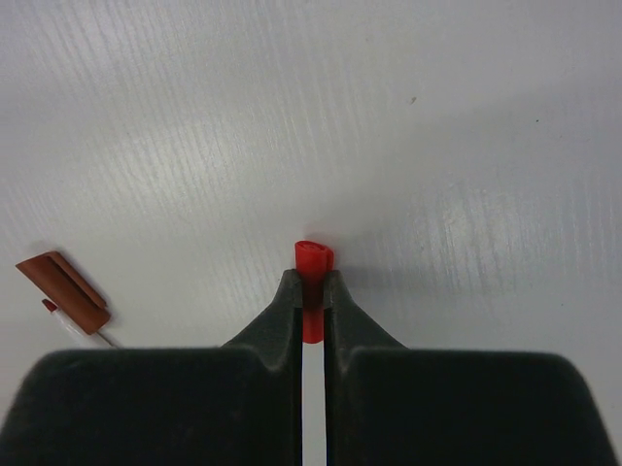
Which is farther away in this picture, the spot at <254, 343> or the spot at <296, 134>? Reply in plain English.
The spot at <296, 134> is further away.
Tell me if the spot at <330, 334> is farther away than the spot at <483, 76>.
no
Can you tell how far the spot at <236, 52> is from the camera? Reply in plain English.
About 12.6 cm from the camera.
Along the viewing direction, how far away is the spot at <576, 39>? Reply in plain English.
11.3 cm or so.
Camera-to-spot at <544, 215> range? Reply in plain English.
Roughly 13.2 cm.
Estimate the distance that separates the spot at <296, 134> and the spot at <236, 52>. Reply in plain English.
About 3.3 cm.
